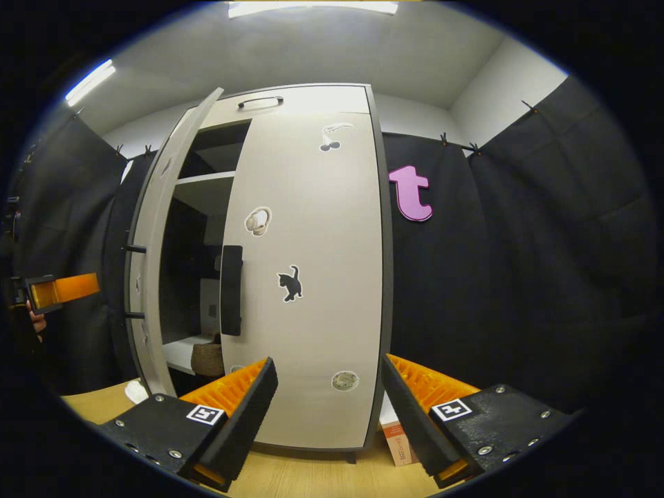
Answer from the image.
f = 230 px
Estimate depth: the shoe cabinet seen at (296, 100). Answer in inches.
15.8 in.
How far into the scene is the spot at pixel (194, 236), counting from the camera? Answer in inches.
22.8 in.
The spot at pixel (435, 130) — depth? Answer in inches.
52.4 in.
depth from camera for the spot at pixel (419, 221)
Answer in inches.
31.8 in.
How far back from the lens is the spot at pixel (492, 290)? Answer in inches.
26.9 in.
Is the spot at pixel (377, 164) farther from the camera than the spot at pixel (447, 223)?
No.
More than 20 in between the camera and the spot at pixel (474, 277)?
Yes.
